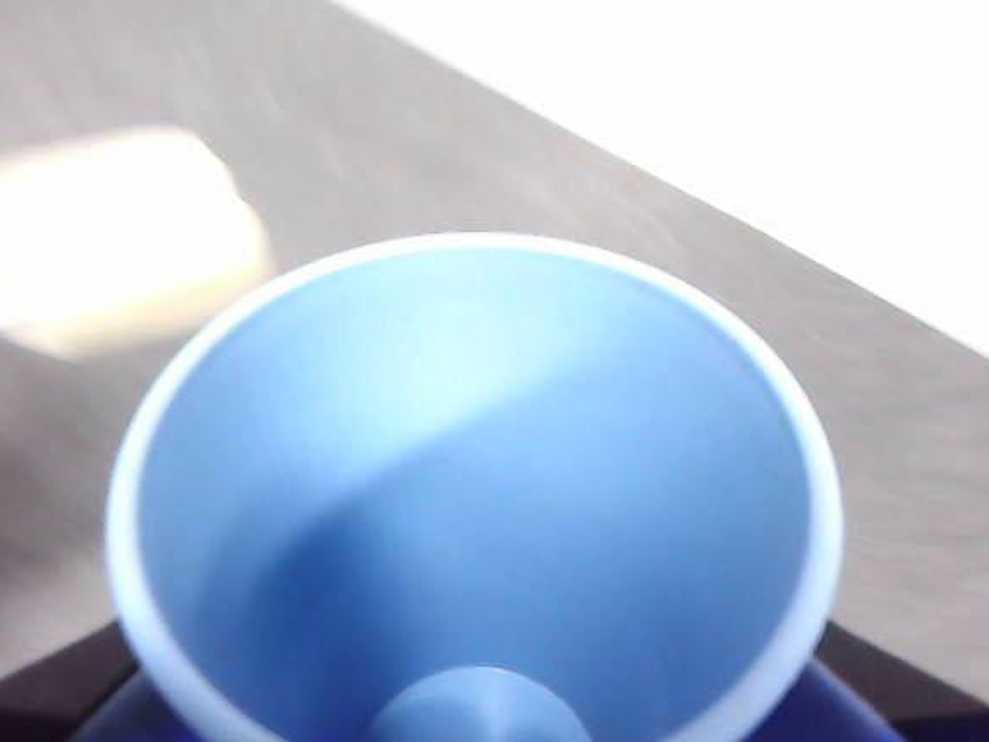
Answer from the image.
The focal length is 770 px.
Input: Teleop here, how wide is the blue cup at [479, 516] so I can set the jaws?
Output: 7.2cm
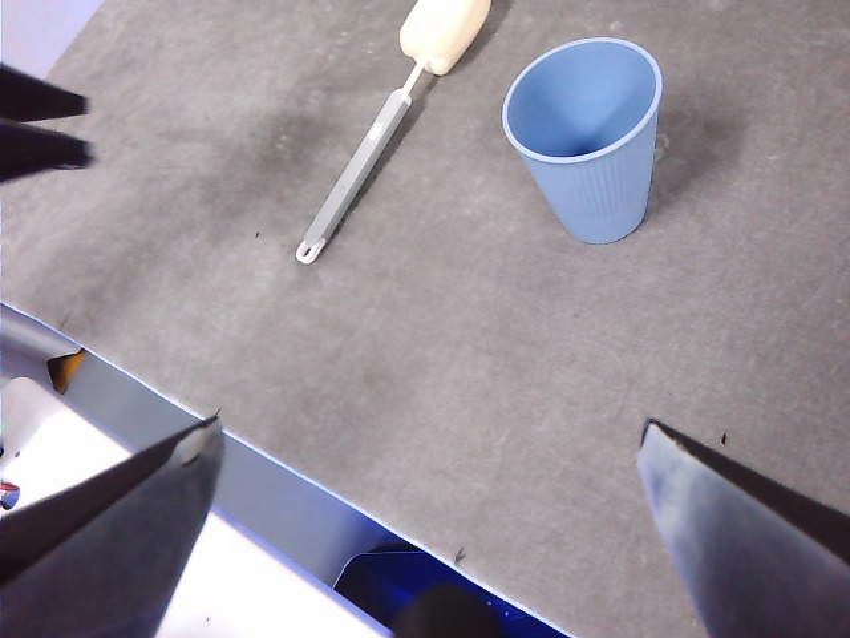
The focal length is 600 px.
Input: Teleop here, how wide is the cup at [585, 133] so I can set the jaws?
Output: 8.1cm
